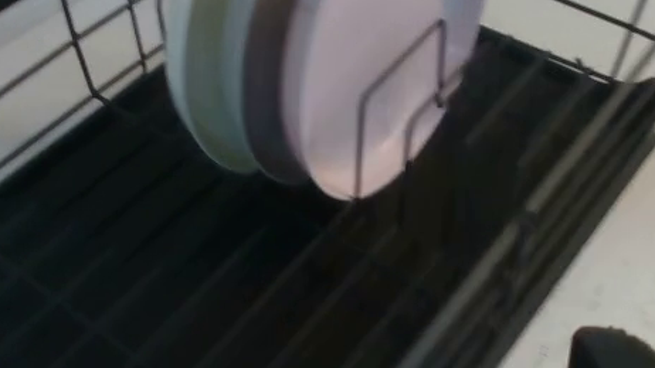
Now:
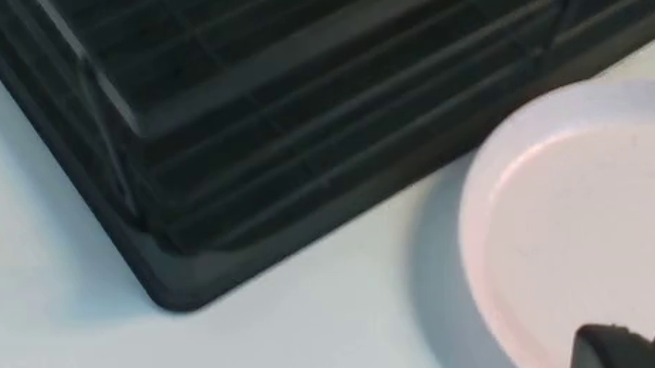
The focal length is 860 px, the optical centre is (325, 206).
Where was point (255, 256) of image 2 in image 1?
out of view
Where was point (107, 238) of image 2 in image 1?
out of view
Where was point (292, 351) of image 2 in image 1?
out of view
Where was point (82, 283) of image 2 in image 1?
out of view
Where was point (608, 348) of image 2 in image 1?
on the gripper
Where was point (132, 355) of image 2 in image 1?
out of view
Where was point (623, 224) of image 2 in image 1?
out of view
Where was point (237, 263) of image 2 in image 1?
out of view
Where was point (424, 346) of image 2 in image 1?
out of view
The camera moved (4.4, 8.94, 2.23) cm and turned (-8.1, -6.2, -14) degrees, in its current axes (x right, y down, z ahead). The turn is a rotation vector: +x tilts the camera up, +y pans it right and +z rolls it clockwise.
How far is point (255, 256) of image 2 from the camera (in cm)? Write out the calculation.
Match in image 1: out of view, so can't triangulate
Estimated depth: about 39.6 cm
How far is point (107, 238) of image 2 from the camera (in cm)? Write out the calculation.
Match in image 1: out of view, so can't triangulate
Estimated depth: about 41.5 cm
